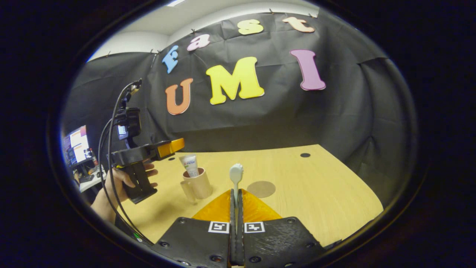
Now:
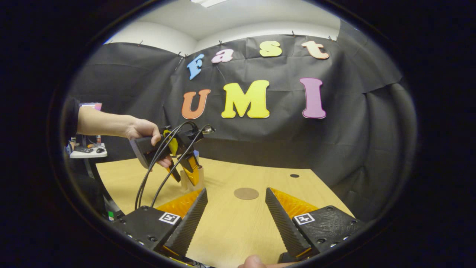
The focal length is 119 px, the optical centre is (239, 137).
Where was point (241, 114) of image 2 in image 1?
[232, 97]
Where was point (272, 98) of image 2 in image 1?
[263, 74]
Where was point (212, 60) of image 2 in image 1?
[187, 48]
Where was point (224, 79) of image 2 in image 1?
[205, 64]
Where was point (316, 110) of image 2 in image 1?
[315, 81]
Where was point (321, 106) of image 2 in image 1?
[319, 76]
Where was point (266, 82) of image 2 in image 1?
[253, 59]
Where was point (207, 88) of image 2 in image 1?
[188, 78]
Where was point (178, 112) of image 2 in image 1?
[163, 110]
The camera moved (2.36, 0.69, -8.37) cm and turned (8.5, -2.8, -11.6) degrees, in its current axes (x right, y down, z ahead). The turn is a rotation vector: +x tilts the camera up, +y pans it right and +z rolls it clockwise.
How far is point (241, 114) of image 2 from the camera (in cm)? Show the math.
Same point in image 1: (232, 97)
Lens distortion: too large to triangulate
Estimated depth ≈ 79.7 cm
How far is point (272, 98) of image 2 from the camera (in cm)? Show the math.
Same point in image 1: (263, 74)
Lens distortion: too large to triangulate
Estimated depth ≈ 71.1 cm
